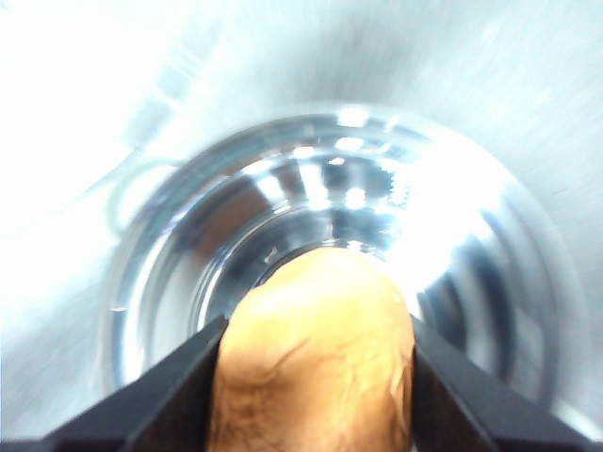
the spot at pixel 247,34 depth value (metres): 0.425
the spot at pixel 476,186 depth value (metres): 0.221
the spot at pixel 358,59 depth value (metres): 0.400
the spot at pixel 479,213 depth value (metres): 0.226
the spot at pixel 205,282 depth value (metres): 0.303
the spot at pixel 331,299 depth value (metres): 0.085
